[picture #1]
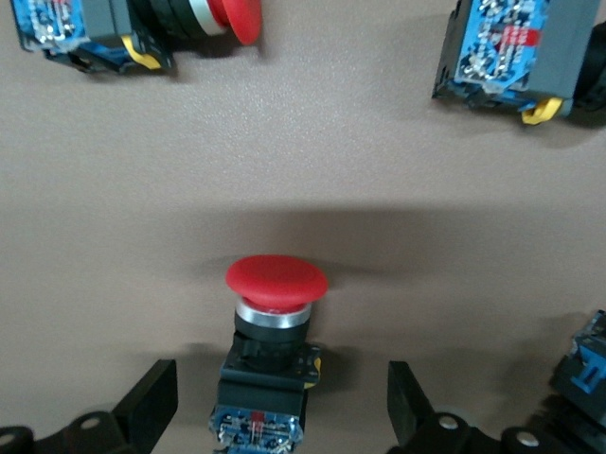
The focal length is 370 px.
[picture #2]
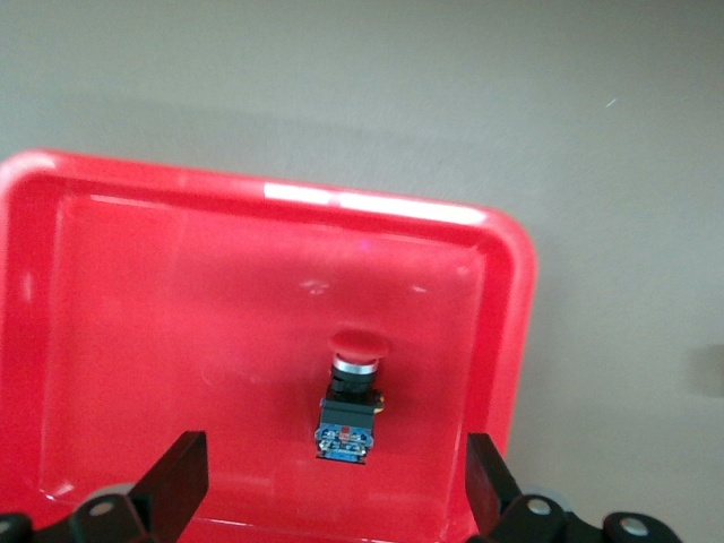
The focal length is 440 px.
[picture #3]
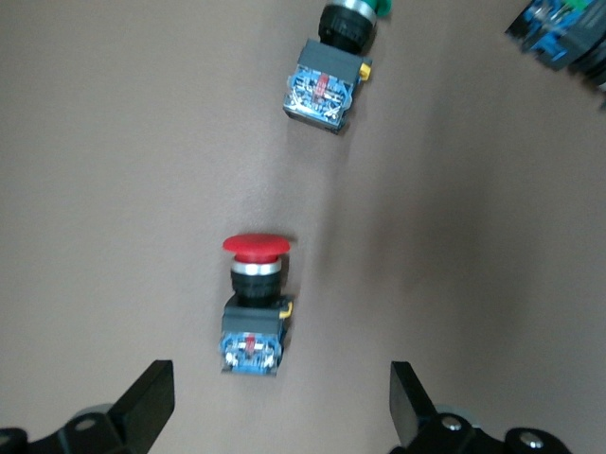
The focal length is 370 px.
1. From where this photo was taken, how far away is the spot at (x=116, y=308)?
237 mm
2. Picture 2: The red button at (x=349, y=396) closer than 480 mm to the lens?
yes
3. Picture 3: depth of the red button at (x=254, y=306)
206 mm
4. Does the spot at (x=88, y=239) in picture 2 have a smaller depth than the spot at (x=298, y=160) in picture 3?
no
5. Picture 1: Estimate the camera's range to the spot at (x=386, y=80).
145 mm
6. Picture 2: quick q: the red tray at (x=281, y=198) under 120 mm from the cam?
no
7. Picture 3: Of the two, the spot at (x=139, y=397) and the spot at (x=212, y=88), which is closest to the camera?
the spot at (x=139, y=397)
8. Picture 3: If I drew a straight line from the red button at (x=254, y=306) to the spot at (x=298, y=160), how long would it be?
92 mm
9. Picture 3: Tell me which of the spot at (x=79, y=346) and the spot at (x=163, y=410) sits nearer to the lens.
the spot at (x=163, y=410)
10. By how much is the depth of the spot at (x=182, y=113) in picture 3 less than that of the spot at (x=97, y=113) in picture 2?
56 mm
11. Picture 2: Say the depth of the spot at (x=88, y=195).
283 mm
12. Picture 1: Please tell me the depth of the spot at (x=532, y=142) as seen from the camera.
145 mm
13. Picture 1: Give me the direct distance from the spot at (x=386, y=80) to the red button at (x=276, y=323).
103 mm
